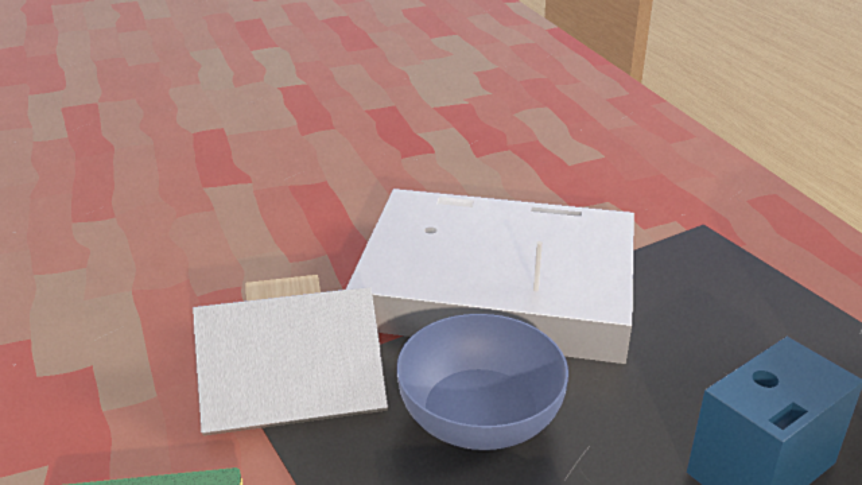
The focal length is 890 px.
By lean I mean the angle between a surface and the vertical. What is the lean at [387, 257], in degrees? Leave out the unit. 90
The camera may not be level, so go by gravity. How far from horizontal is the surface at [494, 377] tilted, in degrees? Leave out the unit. 2
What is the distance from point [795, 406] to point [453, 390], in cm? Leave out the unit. 22.2
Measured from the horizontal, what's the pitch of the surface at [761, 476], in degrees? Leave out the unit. 90
